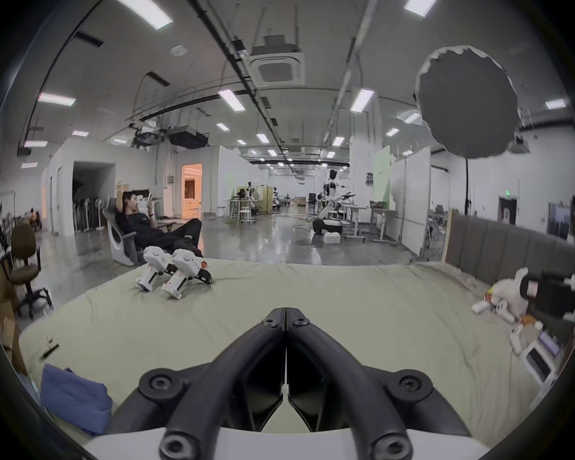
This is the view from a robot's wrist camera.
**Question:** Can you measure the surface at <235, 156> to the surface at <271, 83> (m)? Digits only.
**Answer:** 4.510

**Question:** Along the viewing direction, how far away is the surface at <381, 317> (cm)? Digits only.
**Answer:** 51.2

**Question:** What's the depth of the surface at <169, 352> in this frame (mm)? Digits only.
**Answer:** 324

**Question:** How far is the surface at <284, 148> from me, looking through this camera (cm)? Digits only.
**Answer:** 743.2

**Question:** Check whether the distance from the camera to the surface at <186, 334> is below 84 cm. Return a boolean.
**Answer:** True

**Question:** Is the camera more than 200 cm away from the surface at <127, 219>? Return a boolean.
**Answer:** False

